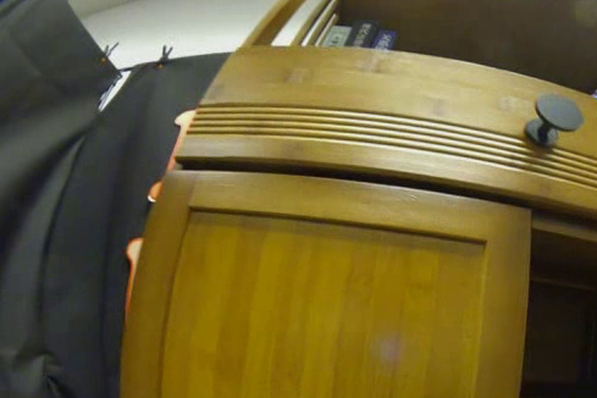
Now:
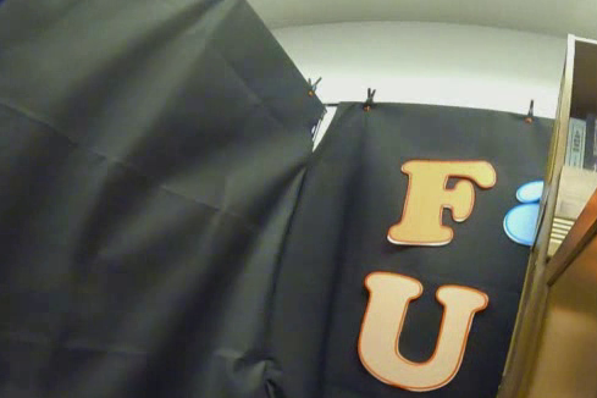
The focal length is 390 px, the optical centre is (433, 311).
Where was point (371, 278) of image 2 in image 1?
[131, 246]
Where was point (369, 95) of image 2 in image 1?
[164, 53]
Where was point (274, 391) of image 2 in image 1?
[58, 389]
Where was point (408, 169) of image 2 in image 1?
[181, 120]
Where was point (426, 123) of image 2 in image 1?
[210, 72]
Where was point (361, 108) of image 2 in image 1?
[154, 66]
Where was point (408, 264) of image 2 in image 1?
hidden
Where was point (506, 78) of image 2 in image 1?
hidden
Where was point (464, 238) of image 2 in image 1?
hidden
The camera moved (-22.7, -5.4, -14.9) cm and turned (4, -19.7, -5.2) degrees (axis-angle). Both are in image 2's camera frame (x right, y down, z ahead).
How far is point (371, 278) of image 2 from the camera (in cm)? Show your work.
In image 1: (131, 246)
Lens distortion: too large to triangulate
Depth ≈ 103.5 cm
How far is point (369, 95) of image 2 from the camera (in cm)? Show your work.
In image 1: (164, 53)
Lens distortion: too large to triangulate
Depth ≈ 116.4 cm
